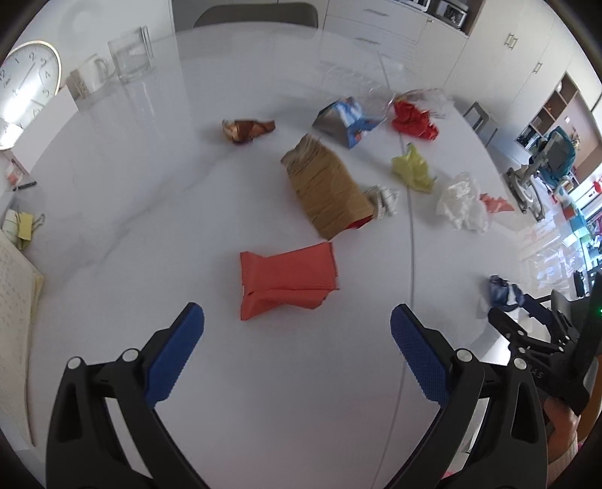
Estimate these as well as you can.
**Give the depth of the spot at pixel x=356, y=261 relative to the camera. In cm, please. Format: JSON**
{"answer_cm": 20.2}

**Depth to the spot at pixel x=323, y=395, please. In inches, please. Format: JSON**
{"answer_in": 6.1}

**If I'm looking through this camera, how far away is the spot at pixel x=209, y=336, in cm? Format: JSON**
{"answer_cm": 16.4}

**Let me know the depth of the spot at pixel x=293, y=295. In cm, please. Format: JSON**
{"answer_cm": 15.9}

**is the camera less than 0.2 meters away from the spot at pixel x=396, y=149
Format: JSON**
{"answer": false}

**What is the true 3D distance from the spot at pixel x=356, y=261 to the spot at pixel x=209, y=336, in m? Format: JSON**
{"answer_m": 0.141}

